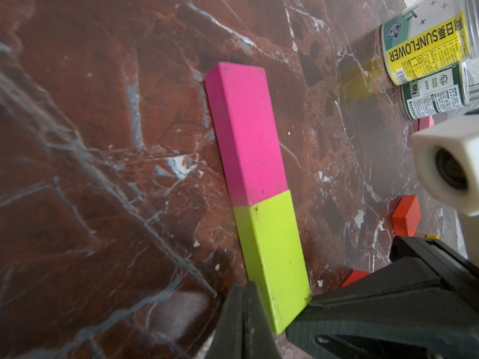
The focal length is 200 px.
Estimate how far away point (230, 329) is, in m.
0.067
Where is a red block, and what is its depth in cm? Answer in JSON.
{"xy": [405, 217], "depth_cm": 22.6}
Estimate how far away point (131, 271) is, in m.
0.073
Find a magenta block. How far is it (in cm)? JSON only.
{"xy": [236, 84], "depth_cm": 8.9}
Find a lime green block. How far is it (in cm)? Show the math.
Location: (266, 221)
Endpoints: (261, 201), (288, 324)
Size in pixels = √((288 − 261)² + (324 − 201)²) = 126 px
True size ≈ 5.9 cm
Distance = focal length × true size / size in pixels = 200 × 5.9 / 126 = 9.4 cm
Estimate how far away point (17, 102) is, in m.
0.059
